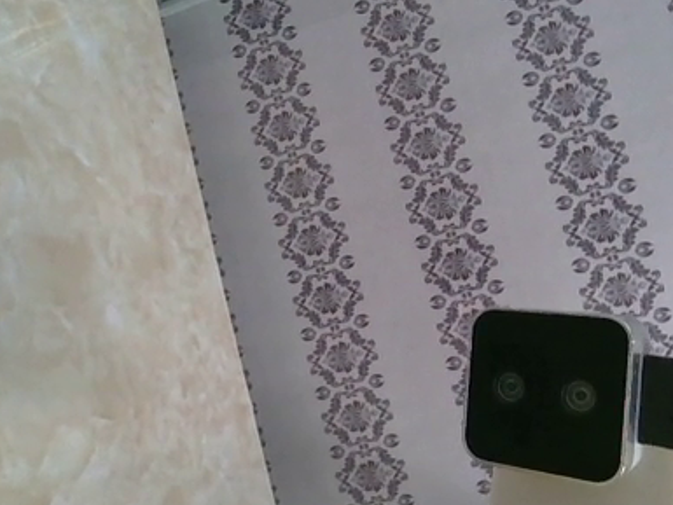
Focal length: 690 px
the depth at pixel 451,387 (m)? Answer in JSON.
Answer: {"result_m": 0.648}
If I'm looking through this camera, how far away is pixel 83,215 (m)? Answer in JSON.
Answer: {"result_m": 0.439}
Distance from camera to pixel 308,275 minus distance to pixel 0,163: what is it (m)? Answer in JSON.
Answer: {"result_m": 0.313}
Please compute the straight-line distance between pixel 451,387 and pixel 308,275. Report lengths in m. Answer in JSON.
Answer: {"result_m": 0.178}
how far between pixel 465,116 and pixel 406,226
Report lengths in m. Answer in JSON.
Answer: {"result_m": 0.118}
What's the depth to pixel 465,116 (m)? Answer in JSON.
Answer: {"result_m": 0.662}
